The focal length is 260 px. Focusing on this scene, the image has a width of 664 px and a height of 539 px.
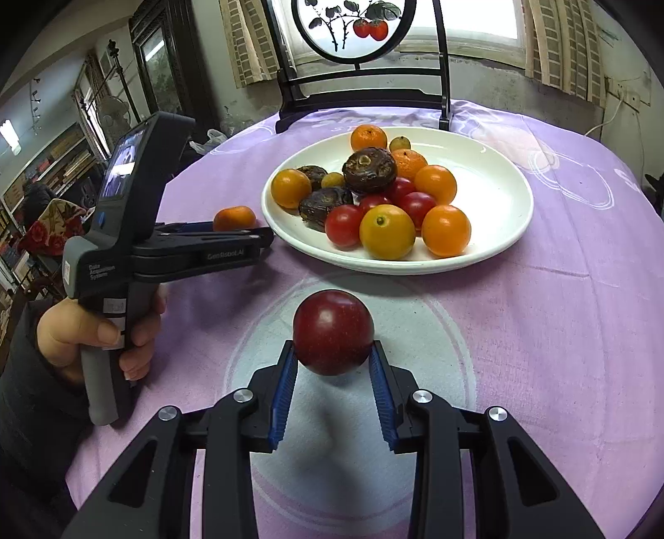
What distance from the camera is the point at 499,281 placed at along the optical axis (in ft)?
0.518

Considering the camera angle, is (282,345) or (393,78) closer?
(282,345)

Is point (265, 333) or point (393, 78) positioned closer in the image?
point (265, 333)

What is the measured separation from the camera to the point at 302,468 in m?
0.104

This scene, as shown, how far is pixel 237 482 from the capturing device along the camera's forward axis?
39mm

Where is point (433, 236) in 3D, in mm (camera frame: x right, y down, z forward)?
(66, -22, 158)

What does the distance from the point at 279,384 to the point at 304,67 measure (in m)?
1.341

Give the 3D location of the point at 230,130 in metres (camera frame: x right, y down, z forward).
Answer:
(-0.628, -0.870, 1.347)

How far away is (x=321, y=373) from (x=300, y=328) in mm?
22

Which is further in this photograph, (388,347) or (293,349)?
(388,347)

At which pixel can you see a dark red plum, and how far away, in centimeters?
[333, 332], 9.9 centimeters

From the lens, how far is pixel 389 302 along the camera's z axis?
167 mm

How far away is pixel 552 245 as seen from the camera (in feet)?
0.548

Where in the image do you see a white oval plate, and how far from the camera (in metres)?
(499, 199), 0.202 metres

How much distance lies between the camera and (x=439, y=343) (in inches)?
5.53

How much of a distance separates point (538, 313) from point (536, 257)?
0.056 meters

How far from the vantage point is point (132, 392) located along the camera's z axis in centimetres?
14.8

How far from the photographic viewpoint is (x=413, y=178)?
8.70 inches

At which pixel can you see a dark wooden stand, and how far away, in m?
[362,99], 0.441 m

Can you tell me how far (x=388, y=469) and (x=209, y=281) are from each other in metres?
0.203
